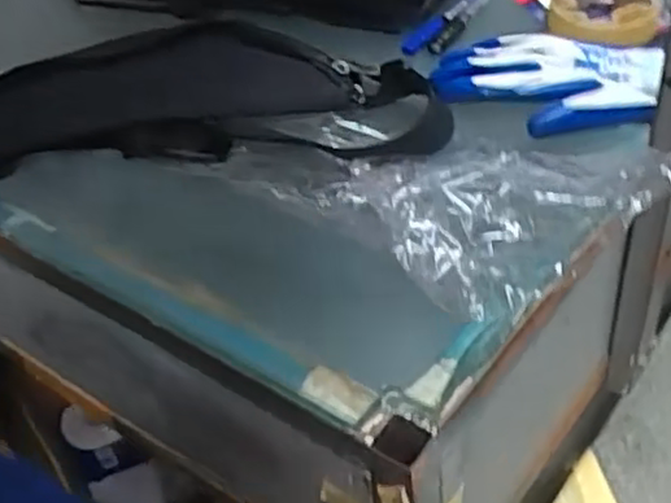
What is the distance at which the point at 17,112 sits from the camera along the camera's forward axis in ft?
1.861

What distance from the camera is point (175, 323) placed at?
0.449m

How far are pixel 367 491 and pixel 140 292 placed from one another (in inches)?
6.76

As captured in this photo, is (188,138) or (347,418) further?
(188,138)

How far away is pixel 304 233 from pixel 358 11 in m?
0.261

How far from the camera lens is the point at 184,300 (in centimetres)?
46.0

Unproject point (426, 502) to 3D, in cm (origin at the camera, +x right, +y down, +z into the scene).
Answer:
(4.6, 12.7, 40.9)

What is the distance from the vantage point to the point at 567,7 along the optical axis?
623 millimetres

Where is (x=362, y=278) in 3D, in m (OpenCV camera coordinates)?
(0.017, 0.017, 0.515)

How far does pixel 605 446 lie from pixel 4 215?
471 mm

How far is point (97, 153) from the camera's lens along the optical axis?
56.8 cm

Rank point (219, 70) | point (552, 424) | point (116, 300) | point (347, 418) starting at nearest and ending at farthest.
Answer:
point (347, 418)
point (116, 300)
point (552, 424)
point (219, 70)

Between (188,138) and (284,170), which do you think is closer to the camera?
(284,170)

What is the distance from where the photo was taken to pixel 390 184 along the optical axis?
1.486 feet

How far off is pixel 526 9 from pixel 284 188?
1.040ft

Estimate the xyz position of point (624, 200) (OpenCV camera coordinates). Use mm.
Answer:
(138, -24, 391)

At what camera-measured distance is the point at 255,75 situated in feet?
1.920

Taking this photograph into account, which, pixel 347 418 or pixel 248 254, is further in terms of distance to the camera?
pixel 248 254

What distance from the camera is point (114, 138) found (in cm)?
56.6

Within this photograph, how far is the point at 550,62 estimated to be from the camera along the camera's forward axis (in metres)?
0.571

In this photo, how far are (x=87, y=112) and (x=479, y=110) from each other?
0.272 m

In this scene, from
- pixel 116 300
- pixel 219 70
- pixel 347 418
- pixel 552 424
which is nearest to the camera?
pixel 347 418

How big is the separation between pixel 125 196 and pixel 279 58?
146 millimetres
